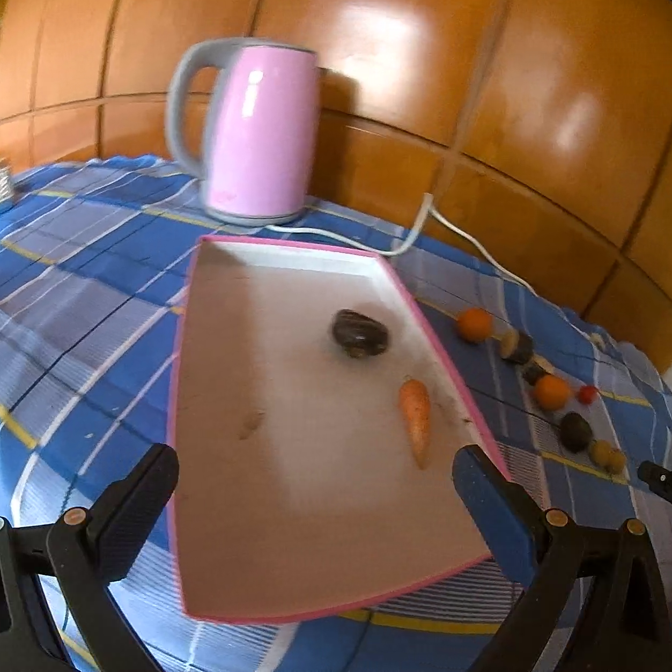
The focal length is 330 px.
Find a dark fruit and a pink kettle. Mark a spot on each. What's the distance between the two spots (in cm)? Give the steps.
Dark fruit: at (360, 336), depth ≈ 23.3 cm
Pink kettle: at (253, 169), depth ≈ 34.5 cm
Gap in the image plane ≈ 22.8 cm
Depth gap = 34.5 − 23.3 = 11.2 cm
Straight-line distance = √(gap in the image plane² + depth gap²) = √(22.8² + 11.2²) = 25.4 cm
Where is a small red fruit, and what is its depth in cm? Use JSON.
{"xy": [586, 394], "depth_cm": 30.0}
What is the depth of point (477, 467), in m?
0.09
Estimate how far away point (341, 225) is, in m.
0.45
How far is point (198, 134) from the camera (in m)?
0.51
